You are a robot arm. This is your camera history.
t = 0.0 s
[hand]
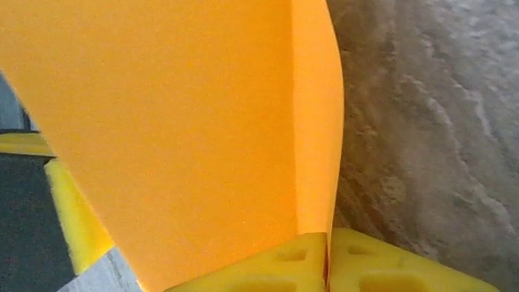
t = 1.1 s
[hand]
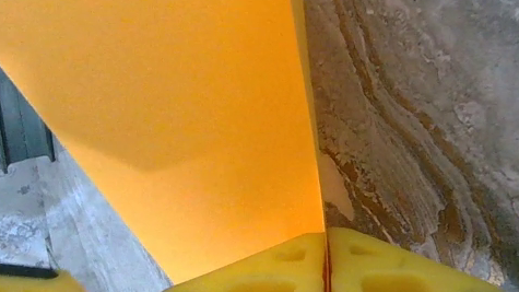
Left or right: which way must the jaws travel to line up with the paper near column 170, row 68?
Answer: left
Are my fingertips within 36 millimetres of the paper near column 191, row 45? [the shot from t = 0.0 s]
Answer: nope
